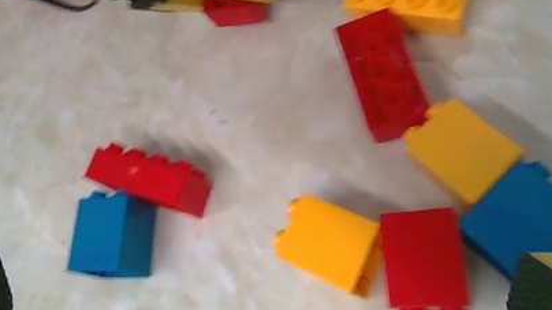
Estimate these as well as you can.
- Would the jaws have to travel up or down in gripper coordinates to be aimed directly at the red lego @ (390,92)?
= down
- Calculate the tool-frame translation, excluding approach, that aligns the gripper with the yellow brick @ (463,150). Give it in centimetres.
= right by 8.8 / down by 5.6
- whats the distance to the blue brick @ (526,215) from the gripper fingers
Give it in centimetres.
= 15.9
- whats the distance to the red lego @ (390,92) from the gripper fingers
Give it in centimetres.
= 18.8
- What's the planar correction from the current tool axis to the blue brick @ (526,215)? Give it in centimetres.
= right by 10.6 / down by 6.8
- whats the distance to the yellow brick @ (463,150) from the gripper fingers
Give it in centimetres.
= 16.3
